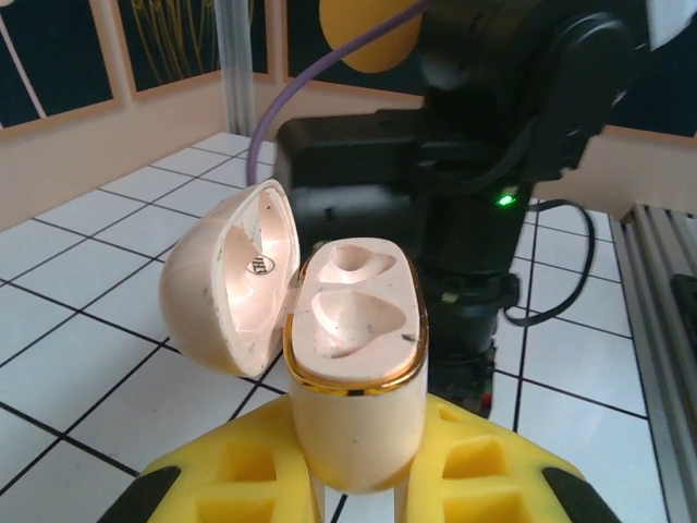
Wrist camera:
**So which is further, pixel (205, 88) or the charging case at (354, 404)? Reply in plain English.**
Pixel (205, 88), it's more distant.

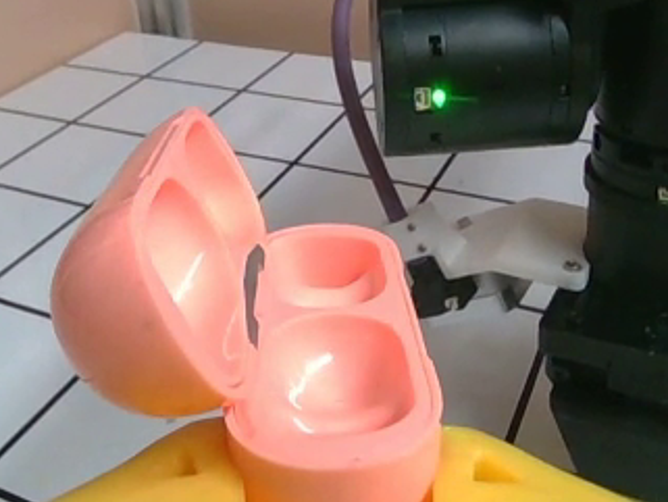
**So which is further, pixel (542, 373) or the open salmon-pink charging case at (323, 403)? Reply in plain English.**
Pixel (542, 373), it's more distant.

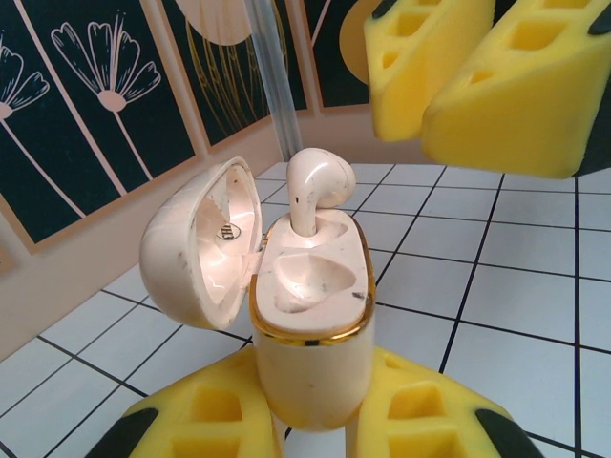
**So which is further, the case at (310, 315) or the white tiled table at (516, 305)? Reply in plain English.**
The white tiled table, it's more distant.

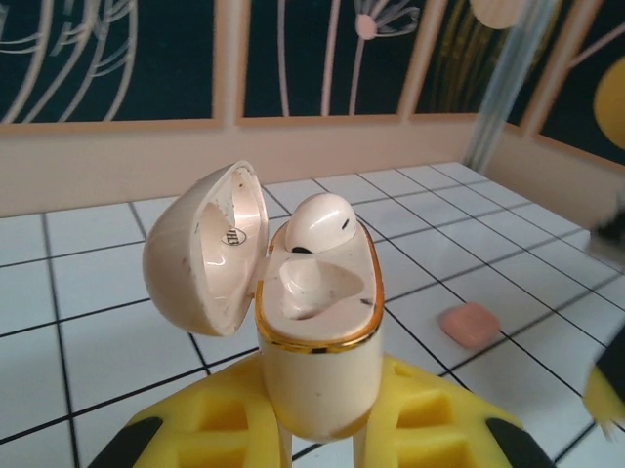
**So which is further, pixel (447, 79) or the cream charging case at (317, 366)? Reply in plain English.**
Pixel (447, 79), it's more distant.

